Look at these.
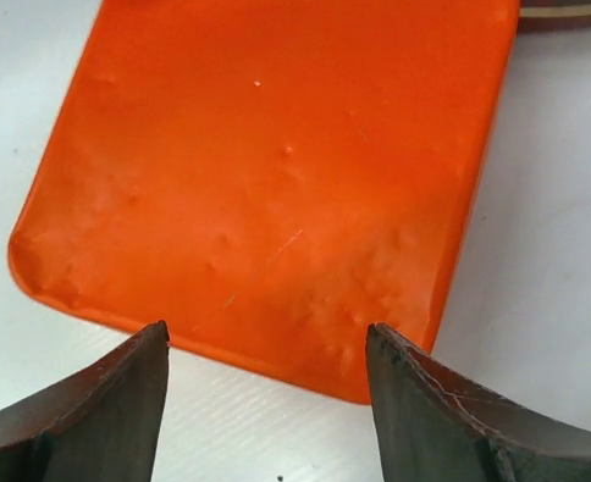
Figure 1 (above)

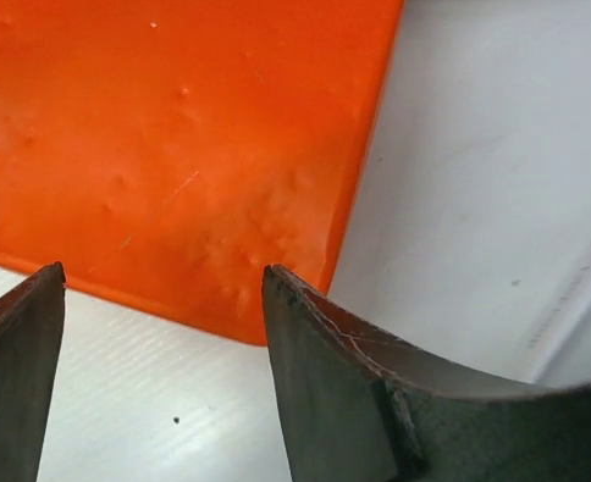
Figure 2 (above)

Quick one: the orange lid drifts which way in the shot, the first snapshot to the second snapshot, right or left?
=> left
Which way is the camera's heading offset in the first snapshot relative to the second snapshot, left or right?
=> left
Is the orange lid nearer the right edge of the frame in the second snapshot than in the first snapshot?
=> no
